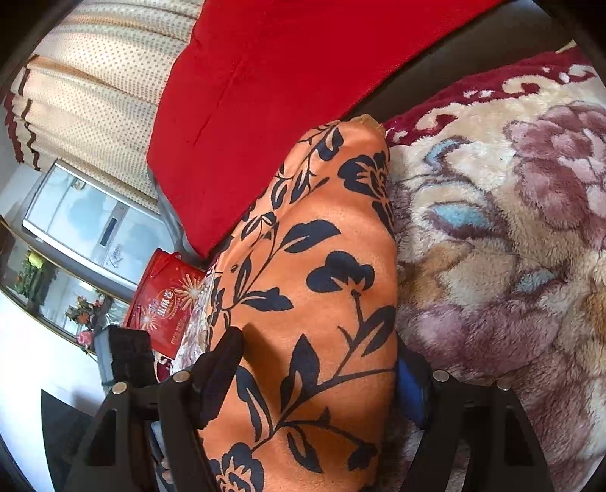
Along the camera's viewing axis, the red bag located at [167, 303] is 662 mm out.
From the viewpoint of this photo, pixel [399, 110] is 235 mm away.
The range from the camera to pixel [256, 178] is 491 mm.
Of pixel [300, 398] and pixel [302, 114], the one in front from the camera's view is pixel [300, 398].
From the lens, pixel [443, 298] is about 102 mm away.
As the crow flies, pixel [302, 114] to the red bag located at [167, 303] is 676 mm.
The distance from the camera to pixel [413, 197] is 148 mm.
